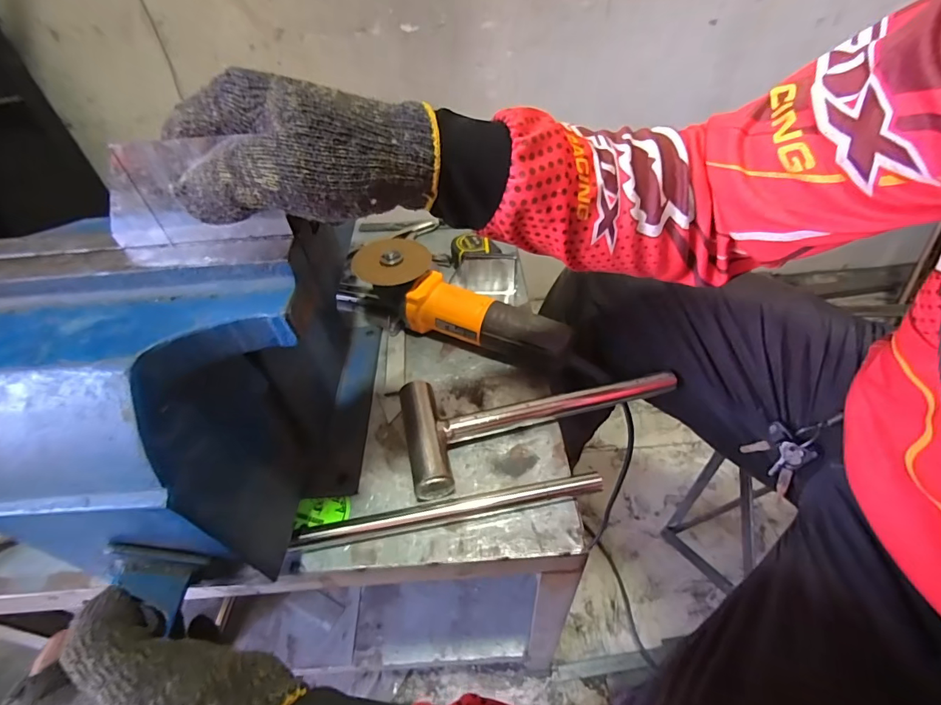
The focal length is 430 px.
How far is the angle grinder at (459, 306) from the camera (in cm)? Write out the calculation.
Edge pixels: (356, 252), (556, 367)
Actual span ≈ 28.4 cm
Span in pixels = √((556 − 356)² + (367 − 252)²) = 231 px
Distance from the camera = focal length × actual span ÷ span in pixels = 430 × 28.4 ÷ 231 = 52.9 cm
